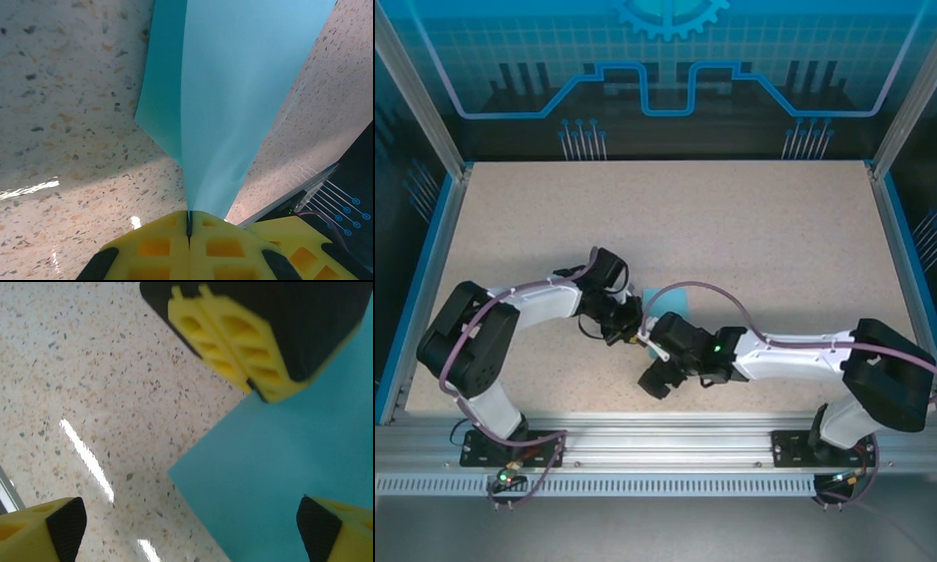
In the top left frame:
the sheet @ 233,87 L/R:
right
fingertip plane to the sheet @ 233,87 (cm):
3.0
